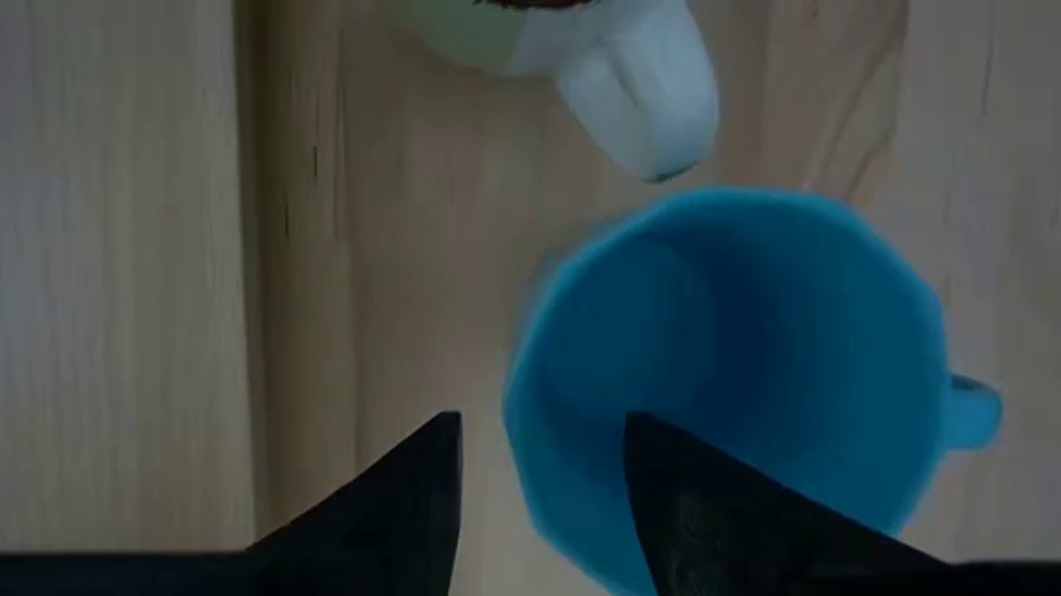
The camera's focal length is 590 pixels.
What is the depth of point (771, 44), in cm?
19.0
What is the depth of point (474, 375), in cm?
20.9
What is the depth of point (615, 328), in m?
0.186
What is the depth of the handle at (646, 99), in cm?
12.2
